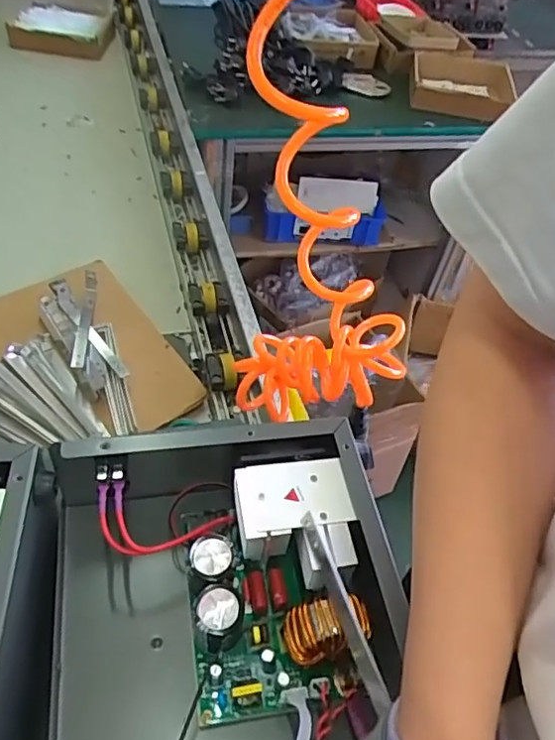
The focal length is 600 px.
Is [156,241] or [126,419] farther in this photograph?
[156,241]

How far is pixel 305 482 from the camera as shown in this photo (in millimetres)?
437

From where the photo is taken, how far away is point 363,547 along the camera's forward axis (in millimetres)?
413

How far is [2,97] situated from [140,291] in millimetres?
590

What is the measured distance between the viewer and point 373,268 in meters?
1.628

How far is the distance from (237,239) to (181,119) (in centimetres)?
33.7

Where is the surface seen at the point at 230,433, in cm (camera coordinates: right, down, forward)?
(-3.5, 4.8, 44.4)

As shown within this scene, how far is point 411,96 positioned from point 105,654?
1.170m

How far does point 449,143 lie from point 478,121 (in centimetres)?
7.2

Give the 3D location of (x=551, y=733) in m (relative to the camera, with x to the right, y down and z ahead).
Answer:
(0.118, 0.156, 0.255)

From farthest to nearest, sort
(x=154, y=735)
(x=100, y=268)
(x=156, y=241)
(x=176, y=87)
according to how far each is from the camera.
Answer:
(x=176, y=87) → (x=156, y=241) → (x=100, y=268) → (x=154, y=735)

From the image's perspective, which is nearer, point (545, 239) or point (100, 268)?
point (545, 239)

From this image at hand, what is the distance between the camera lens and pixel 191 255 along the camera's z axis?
37.78 inches

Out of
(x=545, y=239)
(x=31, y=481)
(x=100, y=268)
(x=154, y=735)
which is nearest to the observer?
(x=545, y=239)

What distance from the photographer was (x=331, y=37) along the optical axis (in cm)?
133.5

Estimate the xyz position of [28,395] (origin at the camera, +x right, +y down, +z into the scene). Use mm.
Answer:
(-305, 31, 730)

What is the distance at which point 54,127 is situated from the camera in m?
1.218

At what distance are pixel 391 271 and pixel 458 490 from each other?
141.9 cm

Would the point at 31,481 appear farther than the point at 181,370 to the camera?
No

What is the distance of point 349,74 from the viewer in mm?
1295

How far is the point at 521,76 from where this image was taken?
1.766 metres

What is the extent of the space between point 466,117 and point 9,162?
0.924 m

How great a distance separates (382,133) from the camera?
120.0cm
